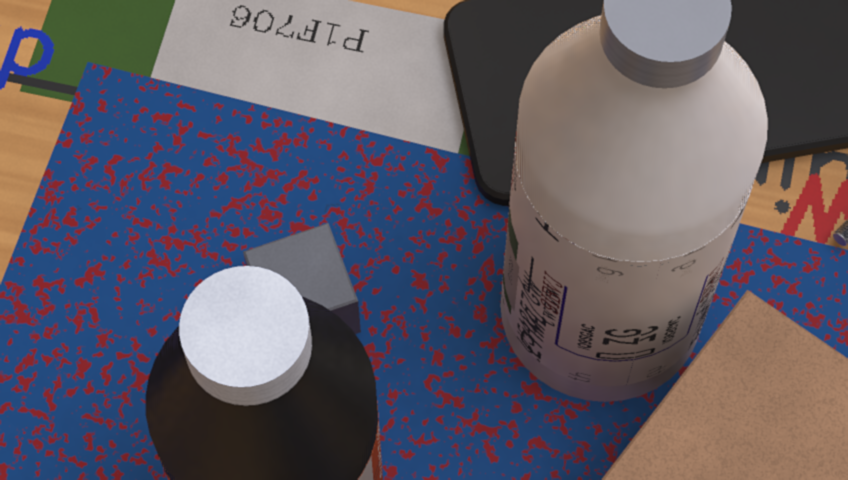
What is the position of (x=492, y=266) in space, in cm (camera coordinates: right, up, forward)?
(2.2, -0.9, 64.1)

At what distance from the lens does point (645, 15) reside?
460 millimetres

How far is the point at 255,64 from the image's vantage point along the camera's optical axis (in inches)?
26.45

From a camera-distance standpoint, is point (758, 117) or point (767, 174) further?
point (767, 174)

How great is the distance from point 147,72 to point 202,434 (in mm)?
224

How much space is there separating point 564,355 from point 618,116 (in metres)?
0.13

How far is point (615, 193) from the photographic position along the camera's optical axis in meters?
0.49

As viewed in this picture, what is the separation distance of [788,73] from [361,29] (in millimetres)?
146

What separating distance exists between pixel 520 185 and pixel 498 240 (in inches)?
4.58

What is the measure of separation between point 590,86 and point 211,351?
11.5 cm

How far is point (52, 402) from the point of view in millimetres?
623

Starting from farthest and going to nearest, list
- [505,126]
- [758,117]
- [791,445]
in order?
1. [505,126]
2. [791,445]
3. [758,117]

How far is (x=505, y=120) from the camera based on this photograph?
2.144ft

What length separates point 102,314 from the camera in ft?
2.08

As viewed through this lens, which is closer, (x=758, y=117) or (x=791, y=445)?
(x=758, y=117)

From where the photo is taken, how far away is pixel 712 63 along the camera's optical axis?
1.529ft

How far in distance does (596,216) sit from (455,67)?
0.567 feet

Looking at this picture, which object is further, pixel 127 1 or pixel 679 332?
pixel 127 1

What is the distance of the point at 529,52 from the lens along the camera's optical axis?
66.4 cm

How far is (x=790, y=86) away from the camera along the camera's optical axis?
658 mm

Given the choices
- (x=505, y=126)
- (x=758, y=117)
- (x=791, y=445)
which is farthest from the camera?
(x=505, y=126)

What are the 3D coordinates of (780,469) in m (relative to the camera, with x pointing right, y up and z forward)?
(0.099, -0.064, 0.545)

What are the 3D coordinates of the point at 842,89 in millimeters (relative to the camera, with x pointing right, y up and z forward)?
(141, 51, 658)
